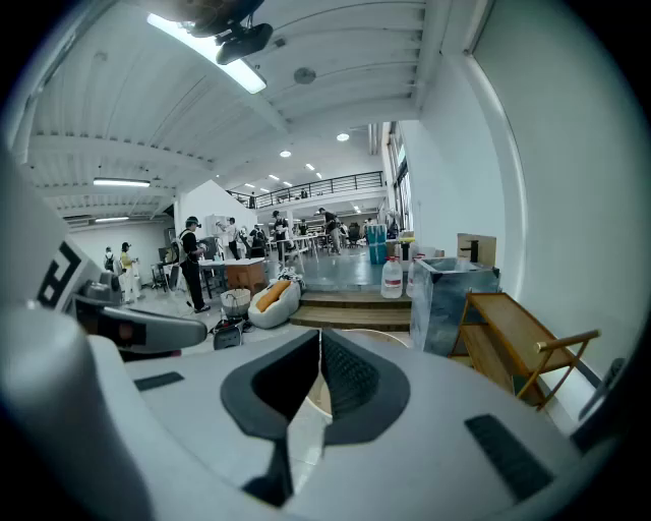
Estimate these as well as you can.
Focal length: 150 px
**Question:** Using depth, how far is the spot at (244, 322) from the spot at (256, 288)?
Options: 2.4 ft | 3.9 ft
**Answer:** 2.4 ft

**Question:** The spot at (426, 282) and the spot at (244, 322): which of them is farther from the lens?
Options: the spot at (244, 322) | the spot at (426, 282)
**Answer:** the spot at (244, 322)

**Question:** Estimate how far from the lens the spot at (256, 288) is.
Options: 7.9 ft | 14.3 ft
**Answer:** 7.9 ft

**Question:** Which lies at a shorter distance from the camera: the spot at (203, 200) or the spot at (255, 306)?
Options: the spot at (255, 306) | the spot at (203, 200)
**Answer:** the spot at (255, 306)

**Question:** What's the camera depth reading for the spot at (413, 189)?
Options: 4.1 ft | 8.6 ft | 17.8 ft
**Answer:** 8.6 ft

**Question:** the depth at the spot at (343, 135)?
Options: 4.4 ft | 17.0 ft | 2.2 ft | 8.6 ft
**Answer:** 17.0 ft

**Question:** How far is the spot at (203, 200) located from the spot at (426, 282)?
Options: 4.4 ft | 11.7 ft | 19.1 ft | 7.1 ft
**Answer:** 19.1 ft

